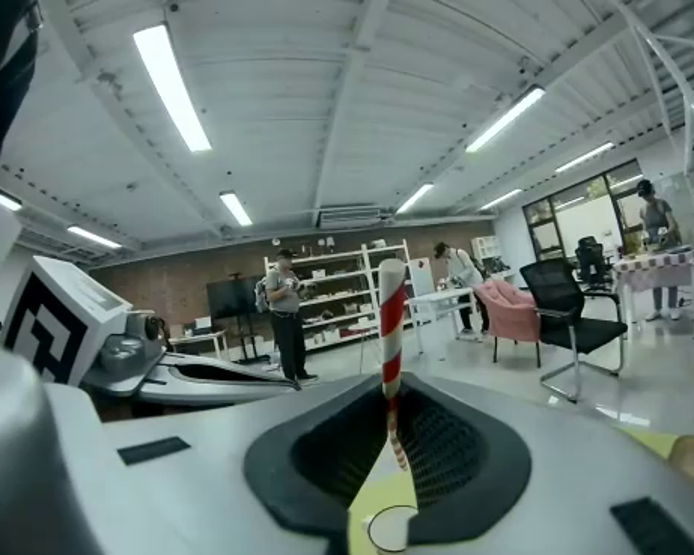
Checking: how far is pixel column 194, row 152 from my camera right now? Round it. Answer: 7 ft
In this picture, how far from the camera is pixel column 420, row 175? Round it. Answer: 12 ft
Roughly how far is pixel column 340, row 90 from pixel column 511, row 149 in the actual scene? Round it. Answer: 10 ft
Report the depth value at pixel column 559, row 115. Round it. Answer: 6 ft
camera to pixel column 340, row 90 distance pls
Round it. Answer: 5 ft
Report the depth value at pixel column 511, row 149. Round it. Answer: 9 ft
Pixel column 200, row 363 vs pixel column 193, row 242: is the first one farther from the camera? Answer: no
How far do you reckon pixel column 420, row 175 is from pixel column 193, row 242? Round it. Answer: 16 ft
